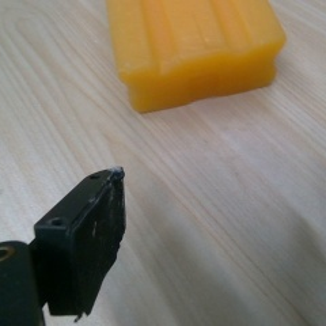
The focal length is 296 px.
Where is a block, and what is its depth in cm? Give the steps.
Location: (196, 46)
Opposite edges: (114, 56), (276, 56)
Span in pixels = 276 - 114 = 162 px
Real span ≈ 6.8 cm
Depth = focal length · real span / span in pixels = 296 · 6.8 / 162 = 12.4 cm
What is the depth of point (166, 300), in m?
0.111
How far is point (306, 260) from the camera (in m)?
0.116
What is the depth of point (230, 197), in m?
0.127
